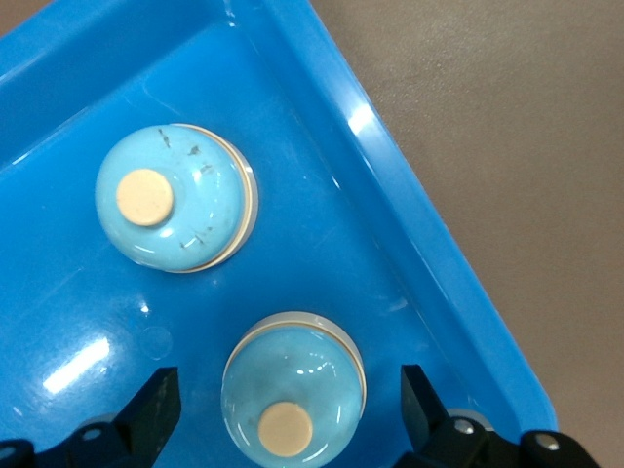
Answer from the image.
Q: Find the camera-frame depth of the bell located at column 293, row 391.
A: 143 millimetres
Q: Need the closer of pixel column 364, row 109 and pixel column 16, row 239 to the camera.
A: pixel column 364, row 109
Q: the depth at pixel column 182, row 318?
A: 180 millimetres
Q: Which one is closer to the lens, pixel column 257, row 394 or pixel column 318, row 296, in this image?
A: pixel column 257, row 394
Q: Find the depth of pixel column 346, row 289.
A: 175 millimetres
